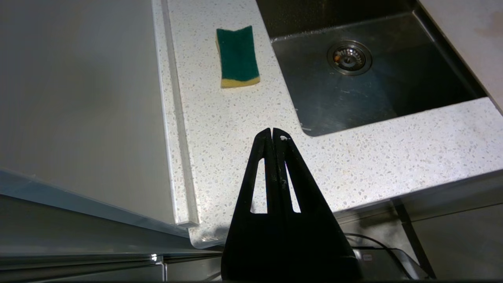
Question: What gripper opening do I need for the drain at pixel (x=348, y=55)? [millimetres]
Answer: 118 millimeters

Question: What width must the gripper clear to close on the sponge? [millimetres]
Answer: 52 millimeters

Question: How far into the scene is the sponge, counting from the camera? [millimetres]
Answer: 391 millimeters

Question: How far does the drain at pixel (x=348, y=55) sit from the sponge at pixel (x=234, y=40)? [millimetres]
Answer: 410 millimeters

